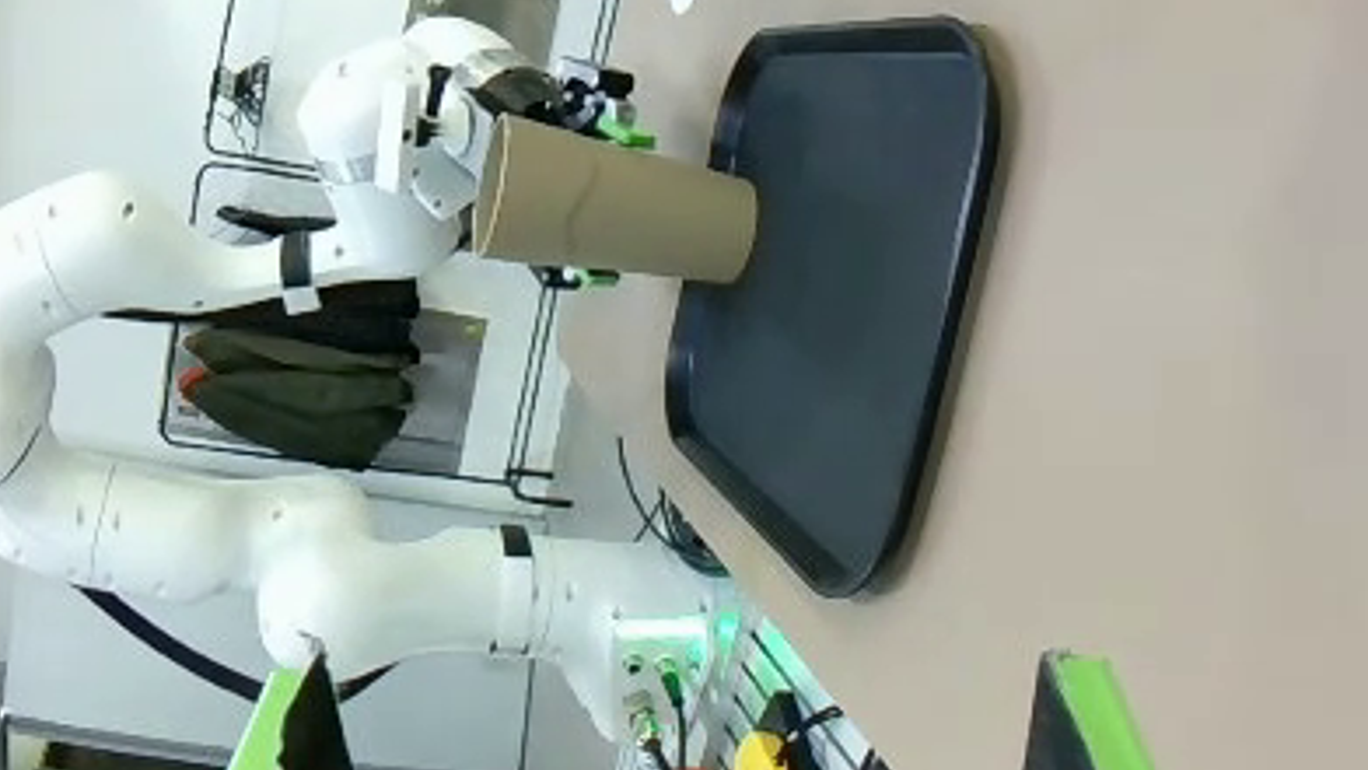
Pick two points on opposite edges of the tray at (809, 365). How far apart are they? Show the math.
Real size ~ 26.5 cm
Edges: (771, 543), (880, 26)
Apparent size = sqrt((880 - 771)**2 + (543 - 26)**2) = 528 px
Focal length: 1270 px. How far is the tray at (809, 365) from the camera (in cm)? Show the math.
Depth = focal length * real size / apparent size = 1270 * 26.5 / 528 = 63.7 cm
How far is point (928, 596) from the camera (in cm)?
50.3
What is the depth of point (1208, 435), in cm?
36.0
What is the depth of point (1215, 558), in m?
0.348
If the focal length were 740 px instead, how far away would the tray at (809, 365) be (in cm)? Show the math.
Depth = focal length * real size / apparent size = 740 * 26.5 / 528 = 37.1 cm
